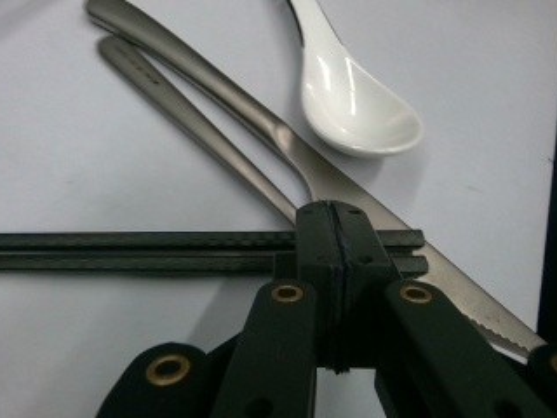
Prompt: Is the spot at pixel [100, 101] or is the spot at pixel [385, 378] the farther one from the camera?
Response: spot at pixel [100, 101]

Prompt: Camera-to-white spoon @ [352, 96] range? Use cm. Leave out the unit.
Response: 15.1

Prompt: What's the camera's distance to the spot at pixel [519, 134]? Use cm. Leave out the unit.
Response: 16.4

